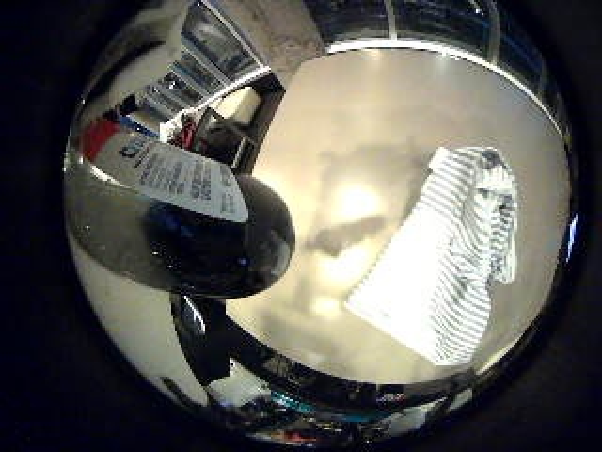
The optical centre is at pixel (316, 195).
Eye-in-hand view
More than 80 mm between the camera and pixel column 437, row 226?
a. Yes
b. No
a
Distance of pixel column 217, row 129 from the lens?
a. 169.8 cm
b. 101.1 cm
a
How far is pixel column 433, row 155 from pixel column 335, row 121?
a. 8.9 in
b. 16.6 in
a
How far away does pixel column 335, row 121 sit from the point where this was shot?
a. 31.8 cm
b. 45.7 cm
a
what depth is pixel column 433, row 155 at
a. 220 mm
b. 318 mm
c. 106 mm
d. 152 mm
a
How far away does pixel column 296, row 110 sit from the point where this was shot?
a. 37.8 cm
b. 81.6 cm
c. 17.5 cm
a
